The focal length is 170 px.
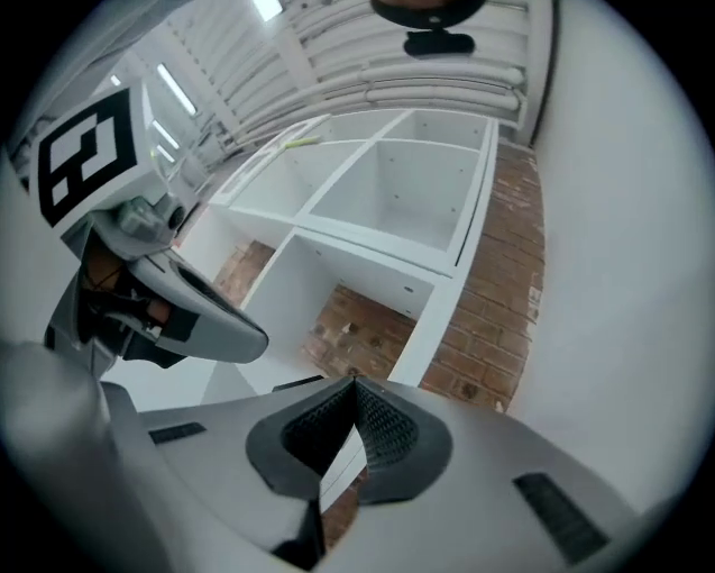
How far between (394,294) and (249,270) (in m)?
0.770

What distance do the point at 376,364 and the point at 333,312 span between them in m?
0.211

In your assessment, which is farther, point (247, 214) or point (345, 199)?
point (247, 214)

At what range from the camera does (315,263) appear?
0.368 m

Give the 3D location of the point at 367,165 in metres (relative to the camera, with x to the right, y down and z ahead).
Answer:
(0.025, -0.300, 0.371)

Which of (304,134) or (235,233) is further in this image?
(235,233)

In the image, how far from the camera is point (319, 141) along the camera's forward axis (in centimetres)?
45.1

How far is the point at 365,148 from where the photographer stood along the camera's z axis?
0.348m

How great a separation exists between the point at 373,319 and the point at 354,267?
10.18 inches

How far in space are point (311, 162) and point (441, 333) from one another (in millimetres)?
680

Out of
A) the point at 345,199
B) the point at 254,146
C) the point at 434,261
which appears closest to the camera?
the point at 434,261

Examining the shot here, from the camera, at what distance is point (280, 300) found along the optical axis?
320mm

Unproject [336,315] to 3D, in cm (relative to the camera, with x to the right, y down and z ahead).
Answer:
(-6.9, 9.3, 54.2)

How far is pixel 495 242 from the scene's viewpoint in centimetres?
48.2

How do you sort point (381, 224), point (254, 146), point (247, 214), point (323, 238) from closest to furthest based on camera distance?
point (323, 238) < point (247, 214) < point (381, 224) < point (254, 146)

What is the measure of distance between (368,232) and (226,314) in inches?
7.95

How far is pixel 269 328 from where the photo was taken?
0.321 m

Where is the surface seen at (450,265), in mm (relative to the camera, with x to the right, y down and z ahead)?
(110, -25, 186)

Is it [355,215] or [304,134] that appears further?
[304,134]

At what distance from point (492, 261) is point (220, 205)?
96.4 cm

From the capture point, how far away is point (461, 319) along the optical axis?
43.0cm

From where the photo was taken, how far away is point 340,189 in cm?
33.6

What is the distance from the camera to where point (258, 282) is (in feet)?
0.871
